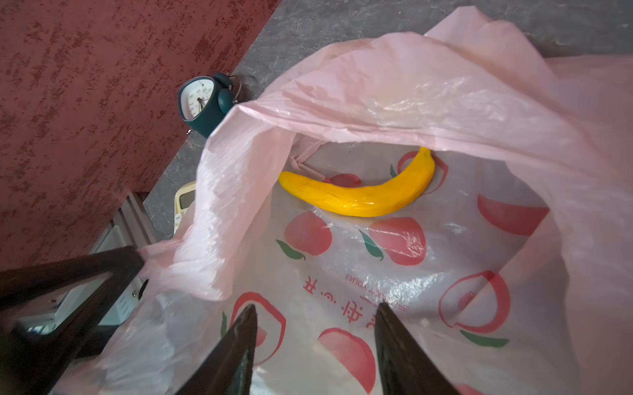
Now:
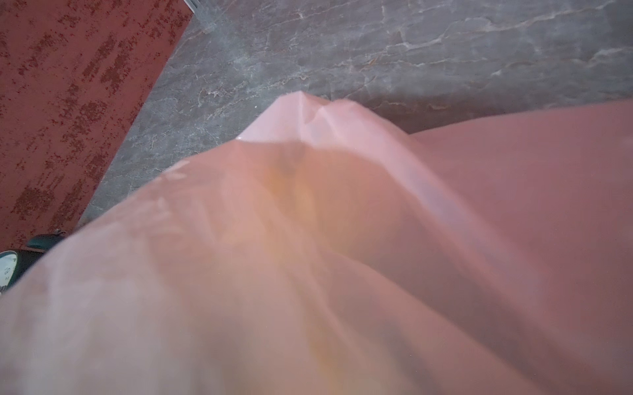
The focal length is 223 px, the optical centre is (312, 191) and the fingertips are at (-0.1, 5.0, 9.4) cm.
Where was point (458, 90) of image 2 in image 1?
[584, 32]
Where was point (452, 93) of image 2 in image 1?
[578, 34]
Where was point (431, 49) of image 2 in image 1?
out of view
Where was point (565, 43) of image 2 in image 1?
out of view
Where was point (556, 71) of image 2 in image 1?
out of view
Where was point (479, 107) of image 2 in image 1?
[594, 50]
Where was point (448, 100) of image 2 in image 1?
[572, 38]
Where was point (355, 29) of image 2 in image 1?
out of view
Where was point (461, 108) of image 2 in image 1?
[579, 47]
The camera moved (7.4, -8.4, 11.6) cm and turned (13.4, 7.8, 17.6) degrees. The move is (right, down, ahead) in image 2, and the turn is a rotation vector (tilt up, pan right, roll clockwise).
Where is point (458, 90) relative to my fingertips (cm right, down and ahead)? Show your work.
Same point in image 1: (584, 32)
Lens distortion: small, but non-square pixels can throw off triangulation
Depth by eye ≈ 16.5 cm
Right of the camera ≈ 10.8 cm
Down from the camera ≈ -7.1 cm
From the fingertips = (right, down, depth) − fingertips = (10.8, -7.1, 16.5) − (-0.1, 5.0, 9.4) = (10.9, -12.1, 7.1) cm
Between the fingers? no
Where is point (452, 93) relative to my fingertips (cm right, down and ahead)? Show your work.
Same point in image 1: (578, 34)
Lens distortion: small, but non-square pixels can throw off triangulation
Depth by eye ≈ 16.6 cm
Right of the camera ≈ 10.4 cm
Down from the camera ≈ -6.9 cm
From the fingertips = (right, down, depth) − fingertips = (10.4, -6.9, 16.6) − (-0.1, 5.0, 9.4) = (10.5, -11.9, 7.2) cm
Between the fingers? no
